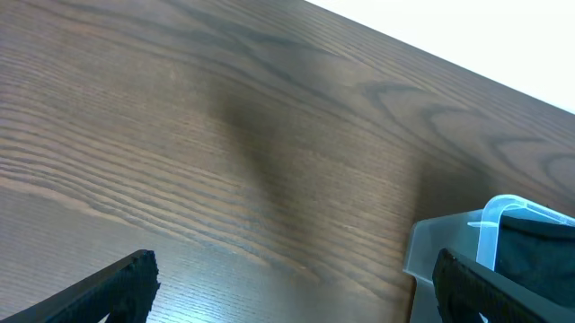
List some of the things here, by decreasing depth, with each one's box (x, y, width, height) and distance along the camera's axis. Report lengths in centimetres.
- black cloth: [495, 216, 80, 94], 25.6 cm
- clear plastic container: [403, 195, 172, 128], 25.0 cm

